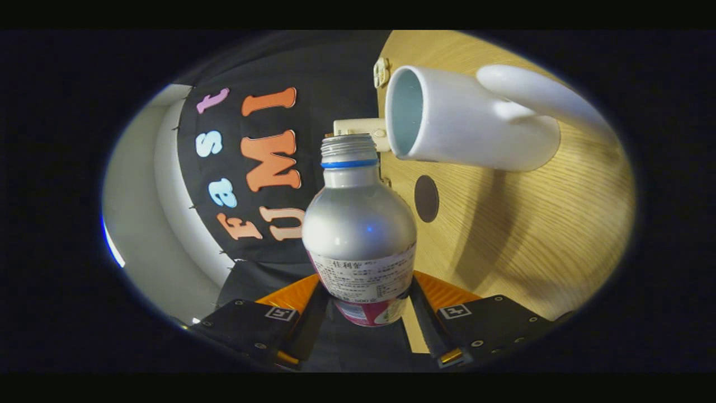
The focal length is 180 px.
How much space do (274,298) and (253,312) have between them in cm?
2.6

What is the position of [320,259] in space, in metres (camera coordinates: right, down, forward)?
(-0.022, 0.031, 0.091)

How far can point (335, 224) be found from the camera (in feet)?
0.277

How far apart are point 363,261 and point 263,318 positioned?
6.2 cm

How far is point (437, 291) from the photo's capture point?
10.0 centimetres

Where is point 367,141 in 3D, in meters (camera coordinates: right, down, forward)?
(0.003, -0.039, 0.087)

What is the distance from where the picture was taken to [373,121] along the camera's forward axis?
40.5 centimetres

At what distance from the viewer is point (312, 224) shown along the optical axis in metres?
0.090

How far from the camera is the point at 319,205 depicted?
0.092 metres

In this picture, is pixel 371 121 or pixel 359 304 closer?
pixel 359 304

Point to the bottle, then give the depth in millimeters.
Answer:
(361, 235), 83 millimeters

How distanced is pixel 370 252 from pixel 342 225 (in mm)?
20

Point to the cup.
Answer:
(464, 126)

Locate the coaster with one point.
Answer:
(425, 198)

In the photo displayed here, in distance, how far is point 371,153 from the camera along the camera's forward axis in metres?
0.089

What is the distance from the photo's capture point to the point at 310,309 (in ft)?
0.288

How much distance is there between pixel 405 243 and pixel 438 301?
4.7 centimetres

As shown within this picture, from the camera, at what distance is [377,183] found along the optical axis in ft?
0.313

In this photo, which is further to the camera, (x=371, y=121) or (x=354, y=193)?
(x=371, y=121)
